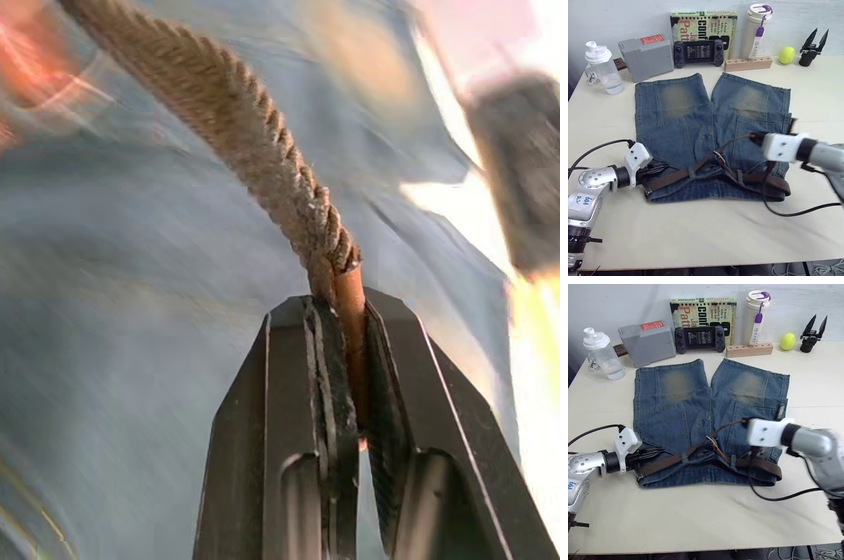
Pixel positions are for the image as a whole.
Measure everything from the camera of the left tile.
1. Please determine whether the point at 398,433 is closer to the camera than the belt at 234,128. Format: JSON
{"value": true}
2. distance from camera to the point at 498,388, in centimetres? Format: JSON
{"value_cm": 37.7}
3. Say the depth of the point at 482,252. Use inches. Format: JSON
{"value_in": 17.6}
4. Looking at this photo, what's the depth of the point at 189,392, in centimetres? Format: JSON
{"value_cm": 17.4}
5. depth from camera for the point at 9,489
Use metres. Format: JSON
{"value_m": 0.124}
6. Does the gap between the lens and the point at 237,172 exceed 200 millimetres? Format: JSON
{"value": false}
